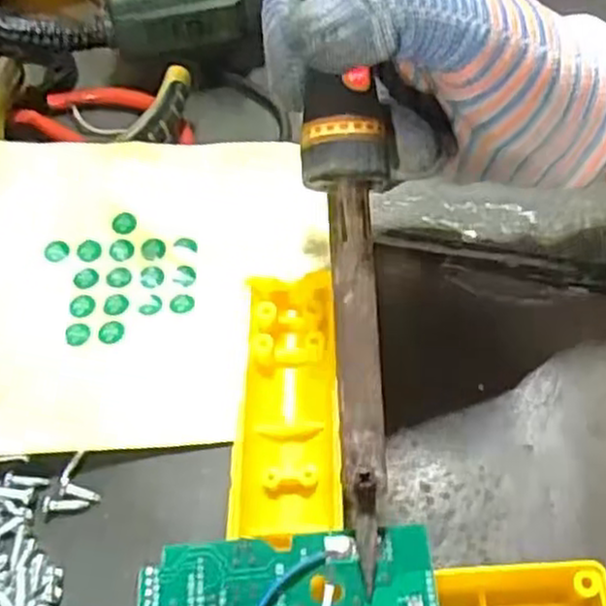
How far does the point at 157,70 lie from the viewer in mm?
385

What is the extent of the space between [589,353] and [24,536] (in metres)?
0.202

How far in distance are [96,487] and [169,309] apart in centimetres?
6.7

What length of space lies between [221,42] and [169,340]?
0.168 m

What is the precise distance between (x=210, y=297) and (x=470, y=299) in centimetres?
10.1

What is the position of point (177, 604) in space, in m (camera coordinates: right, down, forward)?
(-0.032, 0.078, 0.202)

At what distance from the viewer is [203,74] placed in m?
0.376

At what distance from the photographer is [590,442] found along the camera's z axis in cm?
25.1

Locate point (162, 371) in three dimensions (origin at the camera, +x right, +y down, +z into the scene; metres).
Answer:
(-0.049, 0.024, 0.273)

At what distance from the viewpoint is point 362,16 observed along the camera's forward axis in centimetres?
18.6

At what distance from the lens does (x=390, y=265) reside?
0.982 ft

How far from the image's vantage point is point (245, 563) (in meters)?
0.206

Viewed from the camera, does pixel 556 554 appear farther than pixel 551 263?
No

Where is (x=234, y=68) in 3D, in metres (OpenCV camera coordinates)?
(-0.035, -0.120, 0.375)

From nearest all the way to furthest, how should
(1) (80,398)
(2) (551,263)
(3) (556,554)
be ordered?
(3) (556,554), (1) (80,398), (2) (551,263)

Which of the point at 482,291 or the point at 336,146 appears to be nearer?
the point at 336,146

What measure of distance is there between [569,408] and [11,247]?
0.218 m

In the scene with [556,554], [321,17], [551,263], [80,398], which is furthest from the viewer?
[551,263]

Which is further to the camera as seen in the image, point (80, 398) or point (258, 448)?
point (80, 398)

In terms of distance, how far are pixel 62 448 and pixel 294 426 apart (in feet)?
0.260

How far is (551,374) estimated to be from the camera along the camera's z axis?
265 millimetres

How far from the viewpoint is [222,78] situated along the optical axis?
0.378m

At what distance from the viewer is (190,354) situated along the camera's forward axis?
277mm
